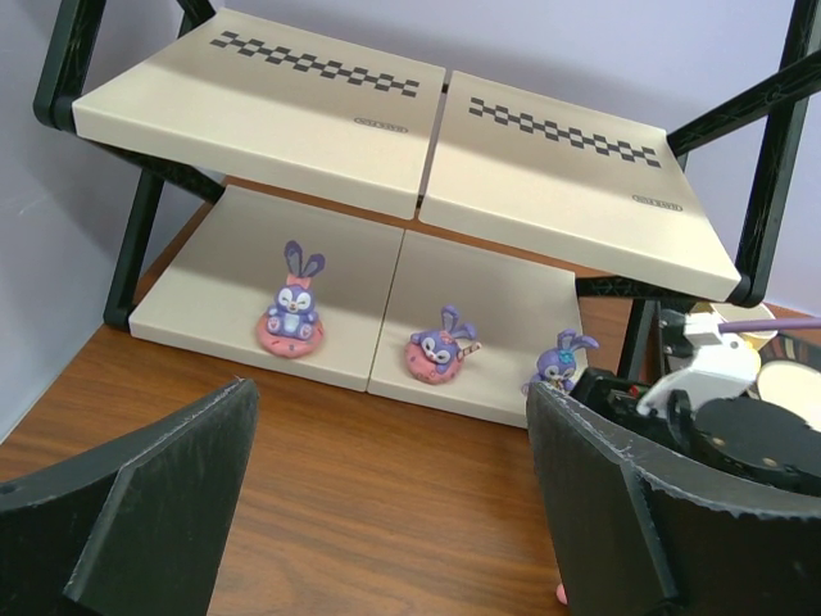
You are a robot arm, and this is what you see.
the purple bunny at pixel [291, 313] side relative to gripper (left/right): left
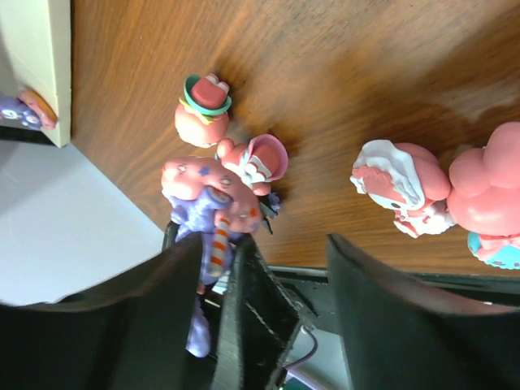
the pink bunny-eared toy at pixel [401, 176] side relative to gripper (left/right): right
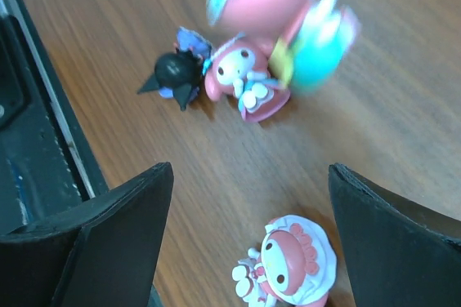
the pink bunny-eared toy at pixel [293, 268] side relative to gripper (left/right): right
